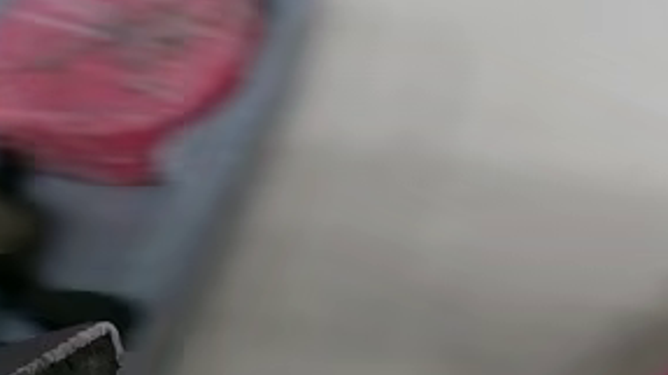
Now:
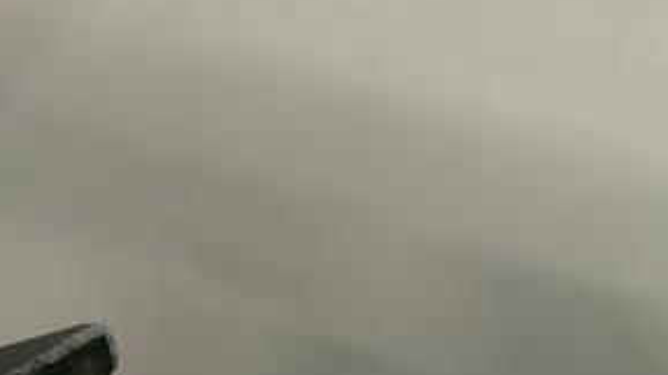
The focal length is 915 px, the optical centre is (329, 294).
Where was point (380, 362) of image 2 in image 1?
out of view
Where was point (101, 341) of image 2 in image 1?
on the gripper
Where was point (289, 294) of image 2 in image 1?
out of view
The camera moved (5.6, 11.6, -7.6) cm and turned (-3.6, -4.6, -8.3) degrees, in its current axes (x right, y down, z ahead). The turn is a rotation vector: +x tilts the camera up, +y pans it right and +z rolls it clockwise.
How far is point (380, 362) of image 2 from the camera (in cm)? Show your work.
Match in image 1: out of view, so can't triangulate
Depth by eye ≈ 14.9 cm
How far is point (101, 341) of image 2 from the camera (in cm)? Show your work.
Match in image 1: it moves with the camera, so can't triangulate
Depth by eye ≈ 9.9 cm
